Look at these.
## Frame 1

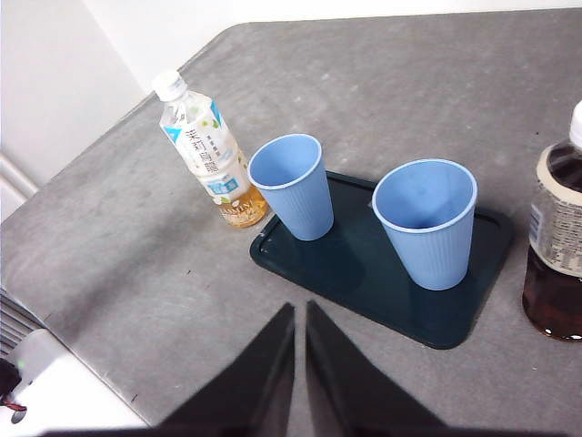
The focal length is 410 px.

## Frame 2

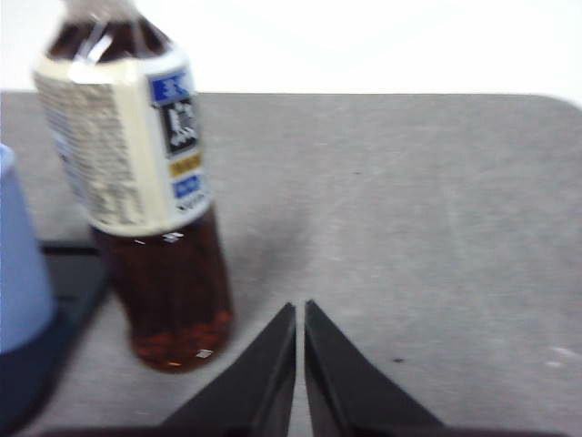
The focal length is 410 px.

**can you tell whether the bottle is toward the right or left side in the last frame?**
left

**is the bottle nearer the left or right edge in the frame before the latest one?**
left

